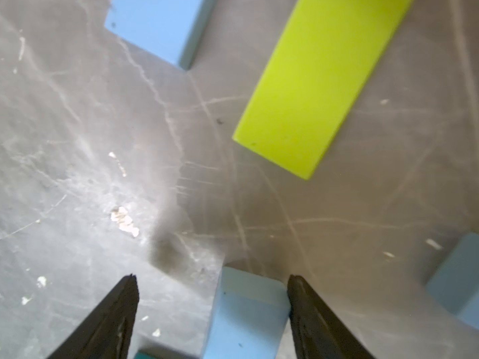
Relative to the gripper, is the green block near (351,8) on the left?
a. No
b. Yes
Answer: a
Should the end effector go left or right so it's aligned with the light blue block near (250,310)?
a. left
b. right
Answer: b
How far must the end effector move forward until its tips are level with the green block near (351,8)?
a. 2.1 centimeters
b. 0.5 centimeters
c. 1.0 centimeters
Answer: a
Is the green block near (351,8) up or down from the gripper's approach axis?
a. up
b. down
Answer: a
